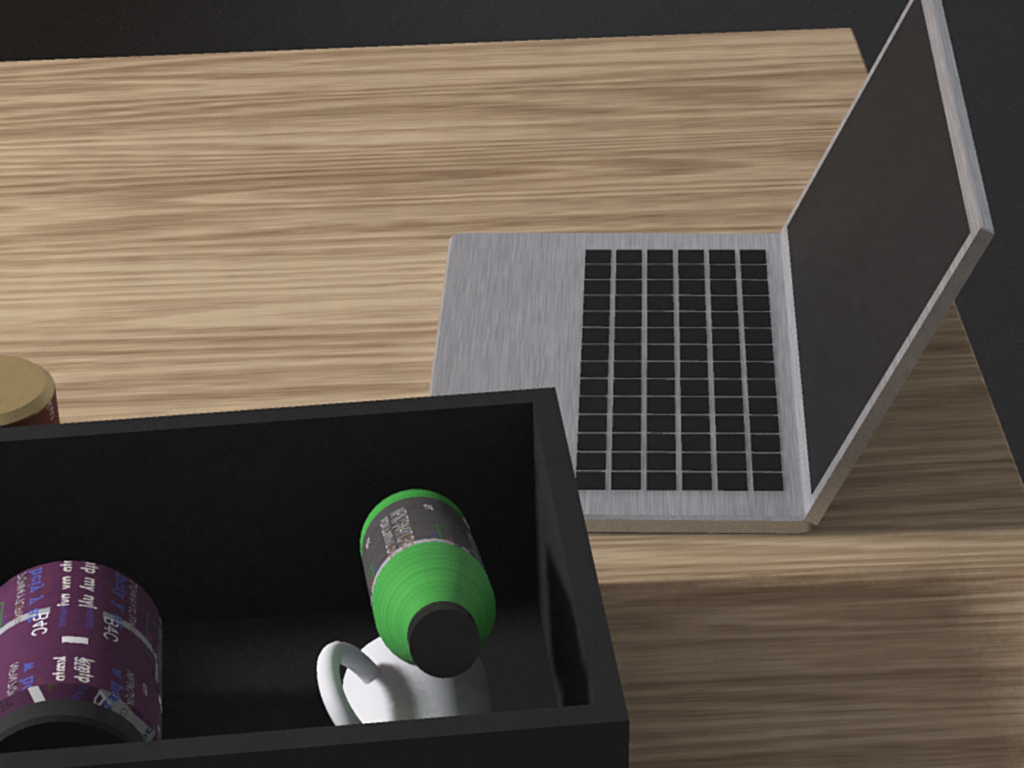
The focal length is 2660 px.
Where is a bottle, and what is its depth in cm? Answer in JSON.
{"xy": [427, 582], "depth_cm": 113.9}
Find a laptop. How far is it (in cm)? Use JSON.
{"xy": [739, 323], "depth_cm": 156.8}
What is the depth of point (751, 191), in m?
1.734
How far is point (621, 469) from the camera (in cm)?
143.9
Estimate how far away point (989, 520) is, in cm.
141.2
